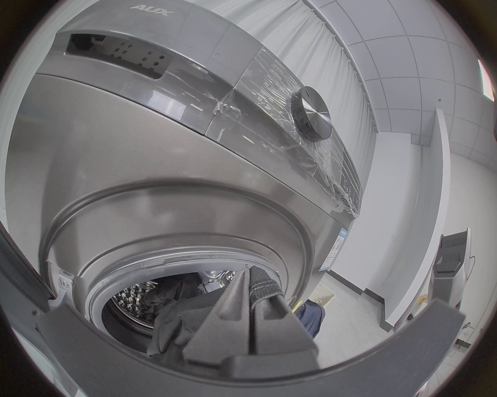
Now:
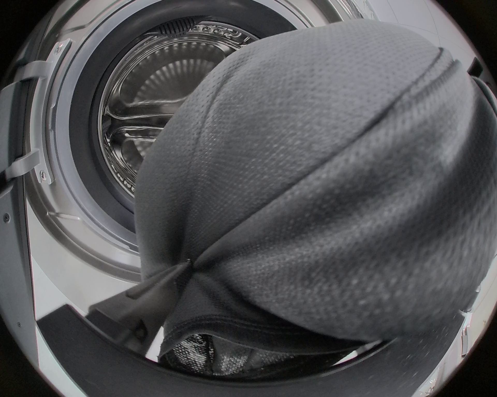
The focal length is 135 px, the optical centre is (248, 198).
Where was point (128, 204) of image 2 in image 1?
[135, 329]
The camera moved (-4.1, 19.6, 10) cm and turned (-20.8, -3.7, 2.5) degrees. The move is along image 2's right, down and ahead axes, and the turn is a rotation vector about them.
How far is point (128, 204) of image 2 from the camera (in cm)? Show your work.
Match in image 1: (135, 329)
Lens distortion: too large to triangulate
Depth: about 14.7 cm
